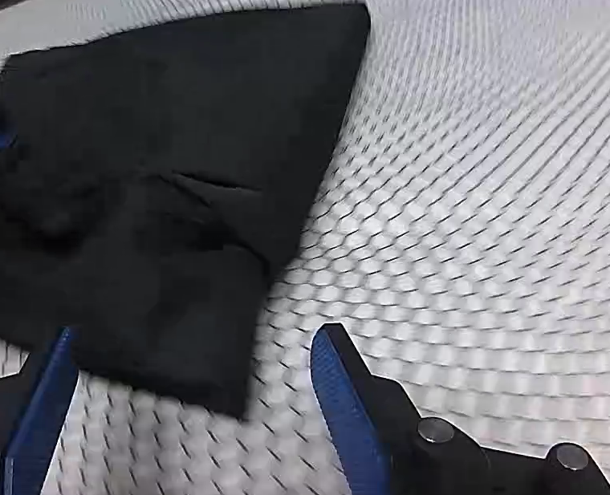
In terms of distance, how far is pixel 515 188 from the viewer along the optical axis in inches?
8.94

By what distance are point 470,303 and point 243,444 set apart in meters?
0.102

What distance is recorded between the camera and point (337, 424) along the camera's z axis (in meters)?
0.101

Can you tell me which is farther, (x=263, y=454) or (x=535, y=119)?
(x=535, y=119)

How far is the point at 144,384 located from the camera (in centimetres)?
18.7

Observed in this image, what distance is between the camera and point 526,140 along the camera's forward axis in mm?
247

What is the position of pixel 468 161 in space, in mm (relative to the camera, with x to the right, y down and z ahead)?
(87, -42, 246)

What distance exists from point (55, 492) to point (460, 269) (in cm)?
18.7

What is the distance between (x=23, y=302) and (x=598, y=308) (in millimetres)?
261

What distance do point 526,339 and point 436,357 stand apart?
0.037 meters

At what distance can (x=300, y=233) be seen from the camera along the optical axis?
0.761 ft

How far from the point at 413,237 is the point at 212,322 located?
0.313 feet

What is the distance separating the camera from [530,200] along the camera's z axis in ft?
0.722

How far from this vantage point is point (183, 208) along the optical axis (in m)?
0.225

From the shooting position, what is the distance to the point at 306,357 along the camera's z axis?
0.191 meters

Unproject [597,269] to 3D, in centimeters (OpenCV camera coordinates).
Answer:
(12.9, 1.2, 18.8)

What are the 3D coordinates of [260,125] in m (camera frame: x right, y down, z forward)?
(-0.023, -0.066, 0.261)

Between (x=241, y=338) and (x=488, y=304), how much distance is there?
100 millimetres

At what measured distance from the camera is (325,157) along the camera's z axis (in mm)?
261
